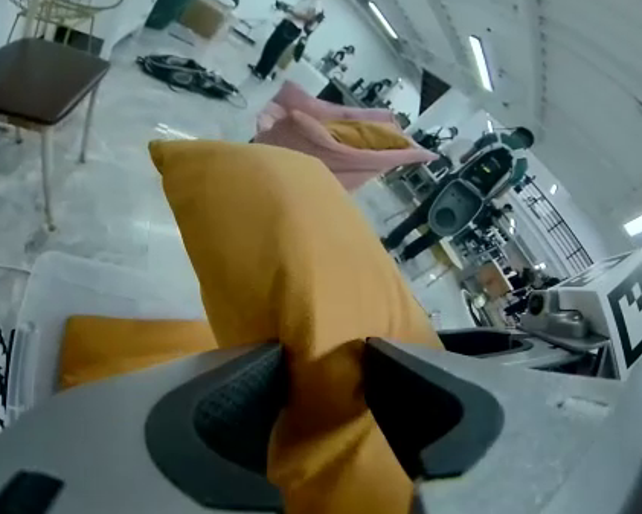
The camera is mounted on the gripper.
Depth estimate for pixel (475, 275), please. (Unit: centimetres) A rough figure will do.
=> Its depth is about 377 centimetres.
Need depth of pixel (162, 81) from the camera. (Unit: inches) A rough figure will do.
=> Somewhere near 50 inches.
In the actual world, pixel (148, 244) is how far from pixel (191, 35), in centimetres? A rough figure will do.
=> About 359 centimetres, straight-line.
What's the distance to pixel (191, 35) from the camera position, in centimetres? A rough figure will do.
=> Roughly 218 centimetres from the viewpoint.
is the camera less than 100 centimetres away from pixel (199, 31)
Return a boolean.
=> false
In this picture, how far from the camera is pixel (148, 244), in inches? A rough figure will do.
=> It's roughly 30 inches from the lens.
